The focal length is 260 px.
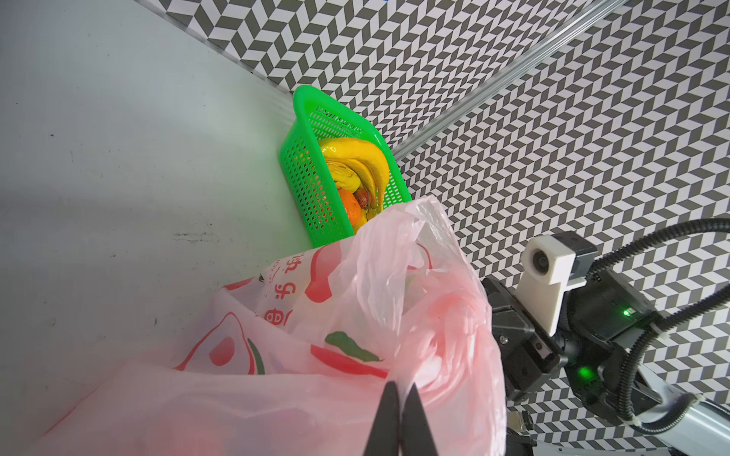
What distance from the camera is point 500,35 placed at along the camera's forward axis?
1.896 ft

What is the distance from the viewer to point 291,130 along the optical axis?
0.367m

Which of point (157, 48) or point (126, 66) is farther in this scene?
point (157, 48)

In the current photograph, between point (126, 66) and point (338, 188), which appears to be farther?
point (338, 188)

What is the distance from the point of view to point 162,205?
251 mm

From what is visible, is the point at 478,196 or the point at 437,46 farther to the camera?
the point at 478,196

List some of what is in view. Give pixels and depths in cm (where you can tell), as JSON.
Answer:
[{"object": "green basket", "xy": [304, 185], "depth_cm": 36.9}, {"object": "plastic bag", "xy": [276, 375]}]

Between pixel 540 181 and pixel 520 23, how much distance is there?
1.098 feet

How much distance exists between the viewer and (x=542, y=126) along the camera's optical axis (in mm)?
662

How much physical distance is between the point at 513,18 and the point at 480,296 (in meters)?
0.674

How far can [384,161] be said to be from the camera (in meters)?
0.481

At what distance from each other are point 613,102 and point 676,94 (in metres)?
0.105

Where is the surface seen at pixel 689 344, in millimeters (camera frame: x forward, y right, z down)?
(545, 642, 190)

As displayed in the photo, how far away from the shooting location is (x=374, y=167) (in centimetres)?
47.2

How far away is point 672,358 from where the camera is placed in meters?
0.559

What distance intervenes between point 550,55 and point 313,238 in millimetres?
734

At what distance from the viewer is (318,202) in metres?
0.357

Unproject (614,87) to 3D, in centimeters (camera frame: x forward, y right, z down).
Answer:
(59.5, 51.9, -35.3)
